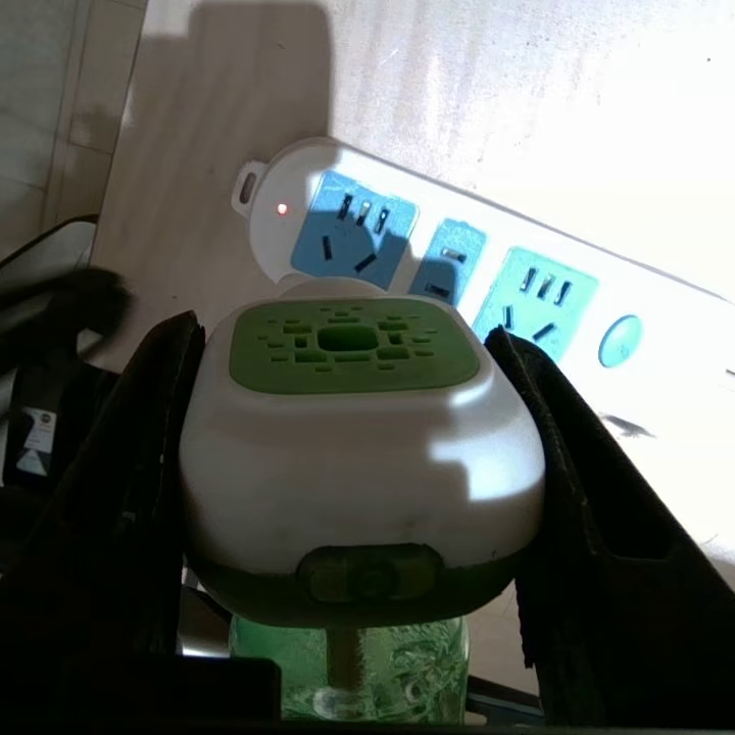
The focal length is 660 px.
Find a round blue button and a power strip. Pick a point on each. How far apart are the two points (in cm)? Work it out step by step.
Round blue button: pixel (624, 335), depth ≈ 22.4 cm
Power strip: pixel (351, 217), depth ≈ 22.1 cm
Difference across the image ≈ 10.2 cm
Depth difference = 22.4 - 22.1 = 0.3 cm
Total distance = √(difference across the image² + depth difference²) = √(10.2² + 0.3²) = 10.2 cm
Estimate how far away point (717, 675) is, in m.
0.060
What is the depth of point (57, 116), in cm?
103.0
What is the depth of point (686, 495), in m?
0.271
